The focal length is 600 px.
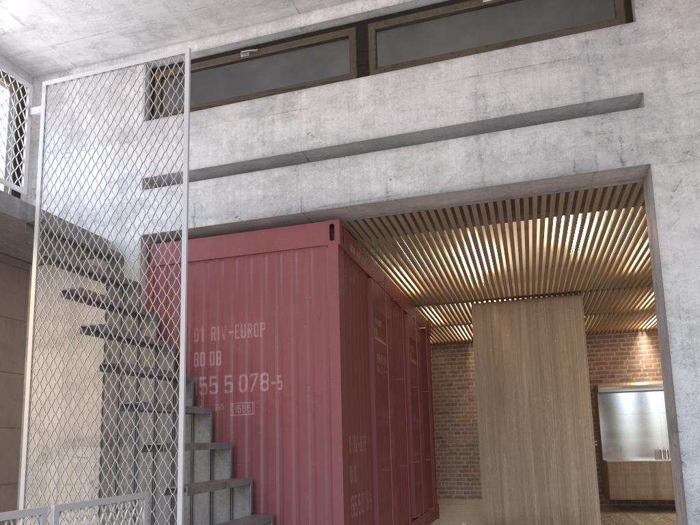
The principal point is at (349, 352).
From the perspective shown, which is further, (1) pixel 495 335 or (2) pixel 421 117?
(1) pixel 495 335

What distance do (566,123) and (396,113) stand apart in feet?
4.45

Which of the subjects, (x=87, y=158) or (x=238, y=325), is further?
(x=87, y=158)

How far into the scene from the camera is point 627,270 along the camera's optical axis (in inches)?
283

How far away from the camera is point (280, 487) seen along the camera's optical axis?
4.98 m

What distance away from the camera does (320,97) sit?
5.22 m

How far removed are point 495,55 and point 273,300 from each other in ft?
8.83

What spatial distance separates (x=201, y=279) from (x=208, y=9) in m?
2.39

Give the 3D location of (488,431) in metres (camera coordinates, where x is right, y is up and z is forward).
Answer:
(1.90, -1.08, 8.21)

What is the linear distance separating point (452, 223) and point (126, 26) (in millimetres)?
3492

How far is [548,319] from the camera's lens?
8.18 metres

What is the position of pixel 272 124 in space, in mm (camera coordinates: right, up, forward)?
(-689, 2032, 5326)

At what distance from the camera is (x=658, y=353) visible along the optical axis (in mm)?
11363

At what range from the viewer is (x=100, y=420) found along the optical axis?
17.8ft

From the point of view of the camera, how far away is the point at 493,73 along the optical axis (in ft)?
15.7

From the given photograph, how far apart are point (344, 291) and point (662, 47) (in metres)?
3.02

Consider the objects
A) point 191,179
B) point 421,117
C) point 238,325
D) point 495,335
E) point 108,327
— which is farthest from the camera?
point 495,335

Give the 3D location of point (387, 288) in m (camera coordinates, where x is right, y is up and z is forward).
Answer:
(0.43, 0.73, 6.86)

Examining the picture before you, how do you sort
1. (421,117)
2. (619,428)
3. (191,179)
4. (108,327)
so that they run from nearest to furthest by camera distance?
(108,327) → (421,117) → (191,179) → (619,428)

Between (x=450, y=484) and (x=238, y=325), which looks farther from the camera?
(x=450, y=484)

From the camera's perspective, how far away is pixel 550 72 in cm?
466

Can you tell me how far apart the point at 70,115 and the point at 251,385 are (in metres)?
3.41

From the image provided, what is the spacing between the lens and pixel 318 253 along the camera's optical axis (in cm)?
516
